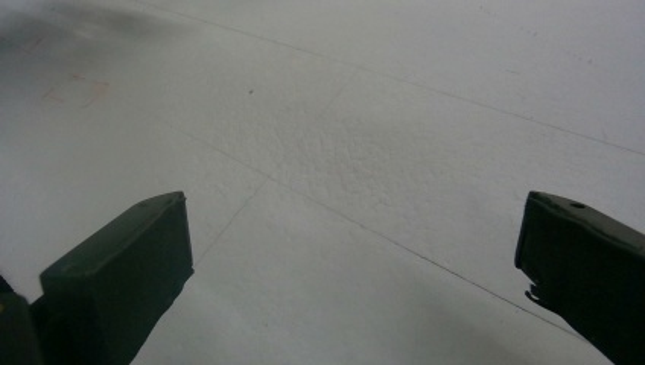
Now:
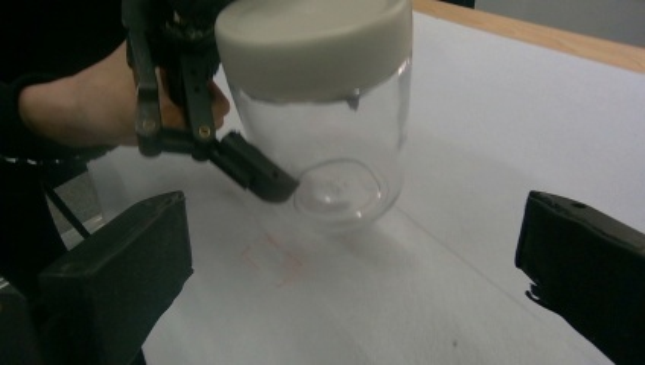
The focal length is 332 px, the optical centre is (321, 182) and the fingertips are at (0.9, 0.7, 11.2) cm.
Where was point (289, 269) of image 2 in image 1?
[96, 92]
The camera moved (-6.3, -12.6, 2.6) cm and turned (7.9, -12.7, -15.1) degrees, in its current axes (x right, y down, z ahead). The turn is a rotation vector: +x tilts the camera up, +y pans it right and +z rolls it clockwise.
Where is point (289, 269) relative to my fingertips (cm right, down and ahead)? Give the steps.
In image 1: (96, 92)
Lens distortion: small
Without the rotation = (96, 92) rotated by (-7.9, 12.7, 15.1) degrees = (216, 107)
Shift in y = 107 − 269 = -162 px
Pixels from centre = 107 − 182 = -75 px
Depth = (focal length × move down − pixels from centre × move ahead) / shift = (332 × (-12.6) − (-75) × 2.6) / (-162) = (-4183.2 − (-195)) / (-162) = -3988.2 / (-162) = 24.6 cm
Right of the camera = (x − centre x) × depth / focal length = (289 − 321) × 24.6 / 332 = -2.4 cm
Down from the camera = (y − centre y) × depth / focal length = (269 − 182) × 24.6 / 332 = 6.4 cm
From the fingertips = (right, down, depth) − fingertips = (-2.4, 6.4, 24.6) − (0.9, 0.7, 11.2) = (-3.3, 5.7, 13.4) cm
Between the fingers? no
